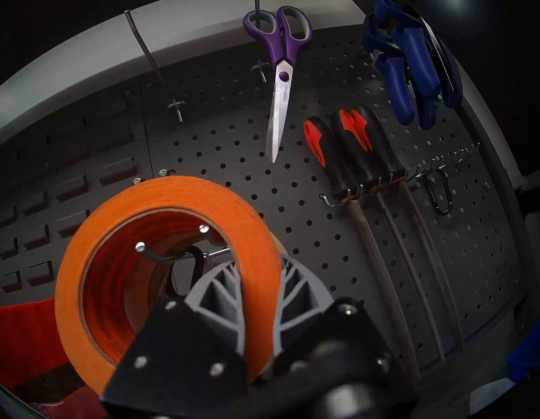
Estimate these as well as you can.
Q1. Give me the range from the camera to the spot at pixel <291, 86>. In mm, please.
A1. 303 mm

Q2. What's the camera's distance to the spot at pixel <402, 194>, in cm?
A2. 25.1 cm

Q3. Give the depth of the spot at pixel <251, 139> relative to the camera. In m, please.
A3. 0.283 m

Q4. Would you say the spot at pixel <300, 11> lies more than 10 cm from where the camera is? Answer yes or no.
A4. Yes

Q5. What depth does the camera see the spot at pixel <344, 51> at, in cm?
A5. 32.2 cm

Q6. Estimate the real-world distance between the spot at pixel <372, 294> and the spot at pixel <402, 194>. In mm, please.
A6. 118 mm

